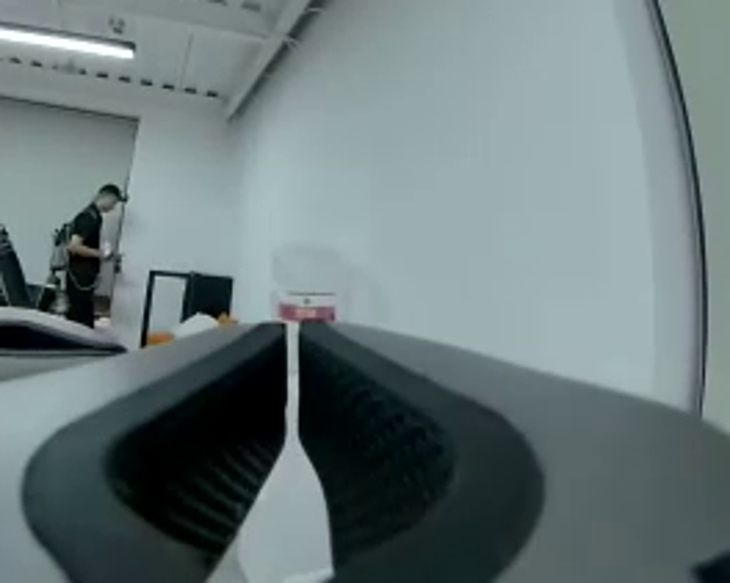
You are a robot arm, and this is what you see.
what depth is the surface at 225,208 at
410 centimetres

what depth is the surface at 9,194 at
326 centimetres

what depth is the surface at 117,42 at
211 centimetres

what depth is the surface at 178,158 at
381 centimetres

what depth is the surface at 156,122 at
365 centimetres

